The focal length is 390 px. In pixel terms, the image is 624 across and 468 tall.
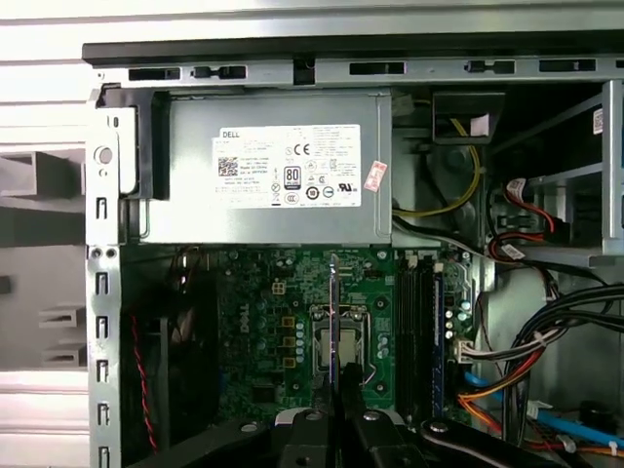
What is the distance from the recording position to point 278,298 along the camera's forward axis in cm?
34.5

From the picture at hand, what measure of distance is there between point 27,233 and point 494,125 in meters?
0.332

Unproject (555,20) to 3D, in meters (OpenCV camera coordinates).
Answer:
(0.219, -0.196, 0.342)

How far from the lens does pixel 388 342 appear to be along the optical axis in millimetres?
341

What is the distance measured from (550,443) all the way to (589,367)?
0.357 ft

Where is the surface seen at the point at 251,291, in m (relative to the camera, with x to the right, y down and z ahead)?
(-0.053, 0.046, 0.347)

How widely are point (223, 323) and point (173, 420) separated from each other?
0.138m

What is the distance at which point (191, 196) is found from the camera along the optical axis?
20.4cm

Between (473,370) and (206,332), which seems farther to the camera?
(473,370)

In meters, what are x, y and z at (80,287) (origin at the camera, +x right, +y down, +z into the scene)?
(-0.218, 0.045, 0.362)

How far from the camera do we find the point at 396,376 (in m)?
0.340

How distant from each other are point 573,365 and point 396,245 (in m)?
0.200

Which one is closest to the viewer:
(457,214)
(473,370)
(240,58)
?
(240,58)

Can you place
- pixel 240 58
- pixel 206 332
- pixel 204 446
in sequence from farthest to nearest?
1. pixel 206 332
2. pixel 240 58
3. pixel 204 446

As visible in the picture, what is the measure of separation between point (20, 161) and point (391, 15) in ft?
1.172

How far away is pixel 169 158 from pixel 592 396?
412mm

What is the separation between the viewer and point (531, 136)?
0.270 metres

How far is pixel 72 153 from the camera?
36.4 centimetres

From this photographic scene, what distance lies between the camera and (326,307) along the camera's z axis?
34.0cm

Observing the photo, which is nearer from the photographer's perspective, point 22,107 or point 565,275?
point 565,275

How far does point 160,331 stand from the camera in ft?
0.686

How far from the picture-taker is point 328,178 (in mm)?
200

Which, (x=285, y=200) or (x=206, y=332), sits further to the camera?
(x=206, y=332)
